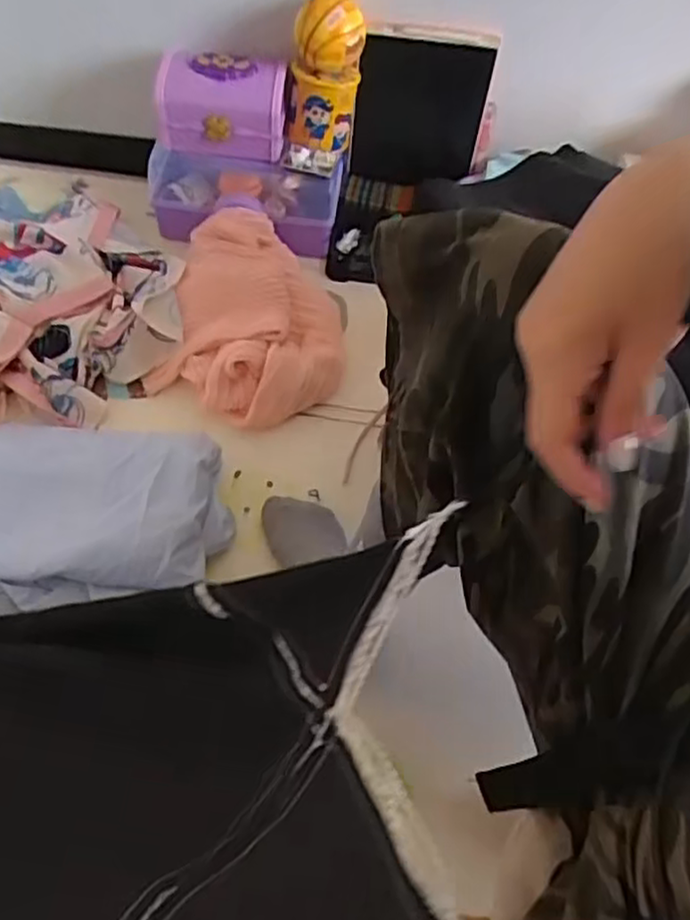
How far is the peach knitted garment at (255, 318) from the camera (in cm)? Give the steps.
Edges: (271, 221), (207, 410)
Real span ≈ 25.9 cm
Apparent span = √((271 - 207)² + (410 - 221)²) = 200 px
Focal length ≈ 710 px
Depth = focal length · real span / apparent span = 710 · 25.9 / 200 = 91.9 cm
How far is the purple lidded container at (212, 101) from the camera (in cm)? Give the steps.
Edges: (154, 108), (284, 108)
Real span ≈ 17.4 cm
Apparent span = 284 - 154 = 130 px
Depth = focal length · real span / apparent span = 710 · 17.4 / 130 = 95.0 cm
